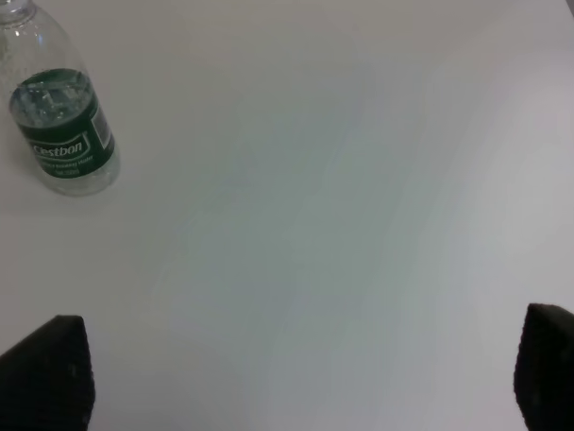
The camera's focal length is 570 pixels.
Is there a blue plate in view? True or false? False
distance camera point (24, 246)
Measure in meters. About 0.402 m
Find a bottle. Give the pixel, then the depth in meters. (60, 125), 0.362 m
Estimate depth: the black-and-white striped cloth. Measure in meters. Can't see any black-and-white striped cloth
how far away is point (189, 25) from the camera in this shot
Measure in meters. About 0.563 m
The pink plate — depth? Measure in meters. Not found
